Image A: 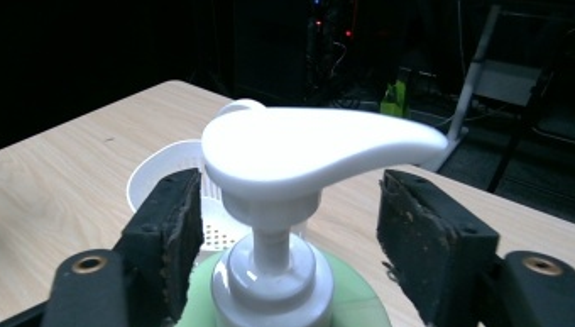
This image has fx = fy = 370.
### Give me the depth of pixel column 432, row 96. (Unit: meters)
2.09m.

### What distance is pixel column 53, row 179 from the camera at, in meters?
0.47m.

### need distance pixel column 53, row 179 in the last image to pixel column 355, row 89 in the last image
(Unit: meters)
1.79m.

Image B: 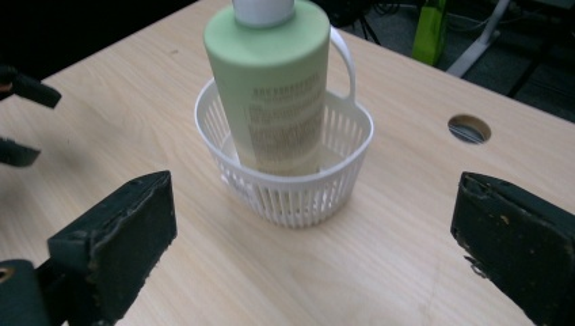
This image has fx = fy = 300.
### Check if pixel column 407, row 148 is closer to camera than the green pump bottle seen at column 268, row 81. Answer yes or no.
No.

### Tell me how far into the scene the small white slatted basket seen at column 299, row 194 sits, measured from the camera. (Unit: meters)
0.24m.

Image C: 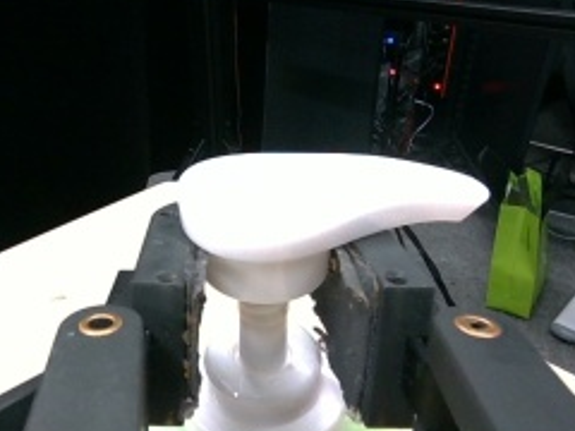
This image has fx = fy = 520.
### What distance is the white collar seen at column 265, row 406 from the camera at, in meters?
0.11m.

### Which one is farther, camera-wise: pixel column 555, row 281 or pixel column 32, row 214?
Pixel column 555, row 281.

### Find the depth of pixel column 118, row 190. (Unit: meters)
1.48m.

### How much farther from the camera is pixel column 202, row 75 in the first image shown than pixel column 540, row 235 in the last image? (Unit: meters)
0.37m.

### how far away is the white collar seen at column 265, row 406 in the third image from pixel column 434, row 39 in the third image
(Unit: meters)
1.93m.

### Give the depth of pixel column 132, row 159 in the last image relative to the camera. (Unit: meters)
1.48m.

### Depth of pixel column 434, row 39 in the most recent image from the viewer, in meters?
1.86m.

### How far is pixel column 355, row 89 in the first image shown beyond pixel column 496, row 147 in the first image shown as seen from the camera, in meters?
0.38m.

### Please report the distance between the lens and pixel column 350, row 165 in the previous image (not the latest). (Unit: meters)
0.23m.

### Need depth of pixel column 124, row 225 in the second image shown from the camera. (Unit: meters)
0.06m.

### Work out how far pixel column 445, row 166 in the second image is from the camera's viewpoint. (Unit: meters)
0.34m.

